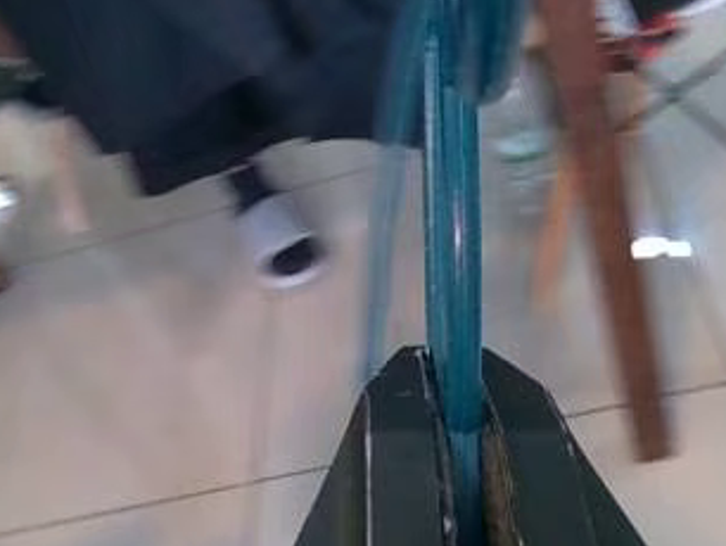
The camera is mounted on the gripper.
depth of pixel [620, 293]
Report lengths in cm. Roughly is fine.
Roughly 80 cm.
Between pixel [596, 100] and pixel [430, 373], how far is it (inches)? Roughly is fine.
Straight line: 25 in.
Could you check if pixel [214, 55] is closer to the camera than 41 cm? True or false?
False
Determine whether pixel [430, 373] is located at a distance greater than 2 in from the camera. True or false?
True
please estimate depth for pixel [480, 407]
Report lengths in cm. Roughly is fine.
I'd say 9 cm.
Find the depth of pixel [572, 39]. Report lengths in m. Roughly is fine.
The depth is 0.66 m.
